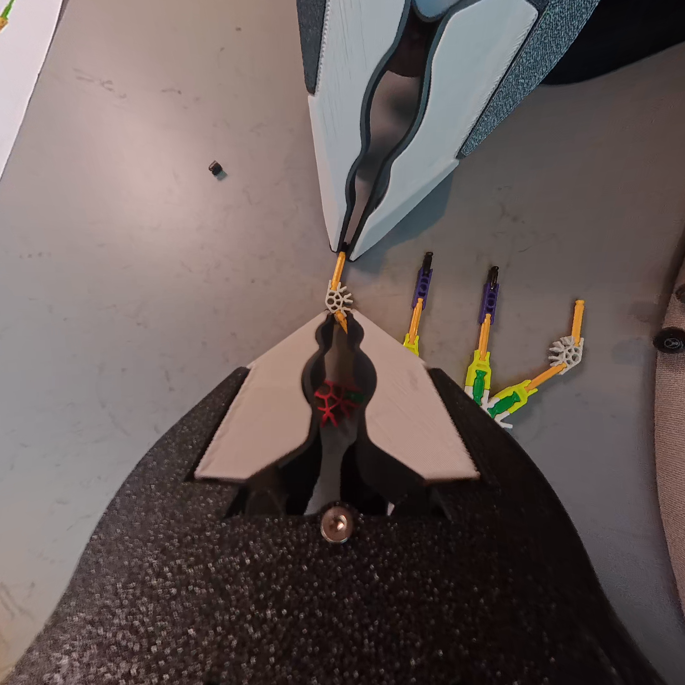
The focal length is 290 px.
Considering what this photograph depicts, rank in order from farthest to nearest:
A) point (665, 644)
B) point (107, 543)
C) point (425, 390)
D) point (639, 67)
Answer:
point (639, 67) → point (665, 644) → point (425, 390) → point (107, 543)

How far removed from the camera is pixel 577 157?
167 mm

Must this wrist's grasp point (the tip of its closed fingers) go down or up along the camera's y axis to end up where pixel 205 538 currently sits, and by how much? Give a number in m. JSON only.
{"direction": "down", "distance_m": 0.049}

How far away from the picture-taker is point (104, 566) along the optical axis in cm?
5.0

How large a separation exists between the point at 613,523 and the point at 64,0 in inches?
16.79

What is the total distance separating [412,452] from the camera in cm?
6.9

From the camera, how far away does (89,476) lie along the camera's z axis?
0.473 feet

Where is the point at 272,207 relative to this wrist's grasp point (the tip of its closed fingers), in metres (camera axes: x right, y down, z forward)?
(-0.039, -0.062, 0.009)

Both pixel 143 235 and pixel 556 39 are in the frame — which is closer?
pixel 556 39

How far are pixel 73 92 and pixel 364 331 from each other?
0.735 feet

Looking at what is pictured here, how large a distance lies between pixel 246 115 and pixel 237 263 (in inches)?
3.52

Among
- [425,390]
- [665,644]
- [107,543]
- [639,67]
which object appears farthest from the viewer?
[639,67]

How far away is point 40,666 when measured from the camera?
0.040m

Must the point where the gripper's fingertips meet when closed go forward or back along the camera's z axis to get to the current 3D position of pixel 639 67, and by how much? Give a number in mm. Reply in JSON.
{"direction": "forward", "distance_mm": 20}

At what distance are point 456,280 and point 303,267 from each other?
0.278ft

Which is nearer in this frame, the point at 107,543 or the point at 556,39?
the point at 107,543

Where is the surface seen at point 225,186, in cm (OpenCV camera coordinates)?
(-6.6, -8.9, 16.3)

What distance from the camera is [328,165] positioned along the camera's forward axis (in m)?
0.121

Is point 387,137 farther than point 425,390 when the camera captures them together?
Yes

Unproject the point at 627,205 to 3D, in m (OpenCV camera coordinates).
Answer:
(0.162, -0.078, 0.163)

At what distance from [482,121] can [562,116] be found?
11.5cm

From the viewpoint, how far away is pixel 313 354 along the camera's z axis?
0.102 metres

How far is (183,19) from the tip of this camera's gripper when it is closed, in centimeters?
20.6

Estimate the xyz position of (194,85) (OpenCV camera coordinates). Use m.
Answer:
(-0.087, -0.152, 0.169)

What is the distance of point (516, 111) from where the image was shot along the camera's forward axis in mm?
169

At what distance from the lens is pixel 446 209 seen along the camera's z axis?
16.3 centimetres

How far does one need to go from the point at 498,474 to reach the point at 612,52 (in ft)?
0.810
